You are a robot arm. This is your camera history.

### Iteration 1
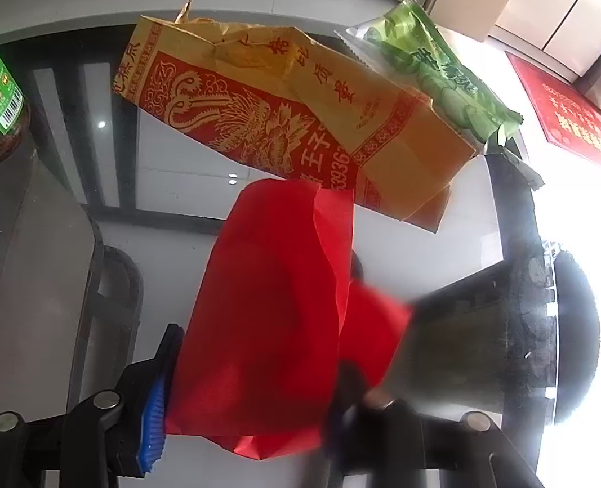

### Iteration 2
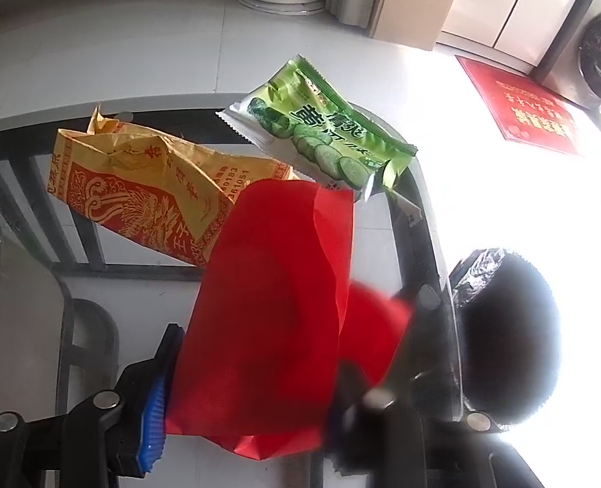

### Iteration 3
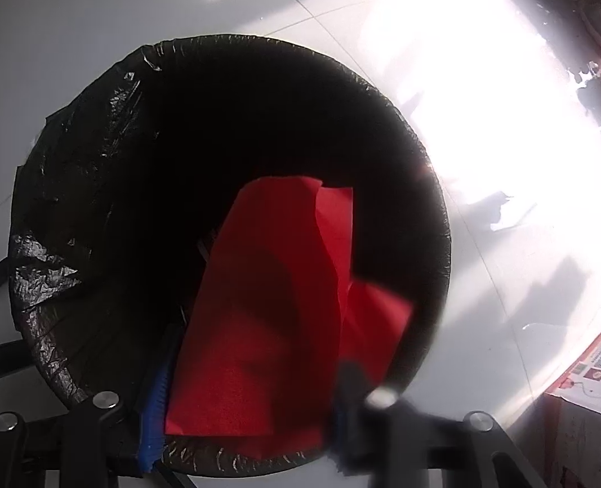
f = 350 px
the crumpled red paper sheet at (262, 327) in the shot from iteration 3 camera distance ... 9.6 cm
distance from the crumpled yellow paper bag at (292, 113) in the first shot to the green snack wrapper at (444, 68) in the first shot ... 16.0 cm
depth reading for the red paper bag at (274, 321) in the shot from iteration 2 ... 9.5 cm
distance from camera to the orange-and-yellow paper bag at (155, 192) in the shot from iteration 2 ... 21.4 cm
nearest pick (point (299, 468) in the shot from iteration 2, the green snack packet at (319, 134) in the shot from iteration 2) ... The green snack packet at (319, 134) in the shot from iteration 2
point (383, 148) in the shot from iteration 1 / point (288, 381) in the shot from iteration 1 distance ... 8.9 cm
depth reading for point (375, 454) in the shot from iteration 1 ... 6.7 cm
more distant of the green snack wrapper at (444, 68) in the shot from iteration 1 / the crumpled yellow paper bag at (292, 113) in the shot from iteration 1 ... The green snack wrapper
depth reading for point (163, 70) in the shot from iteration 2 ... 92.7 cm
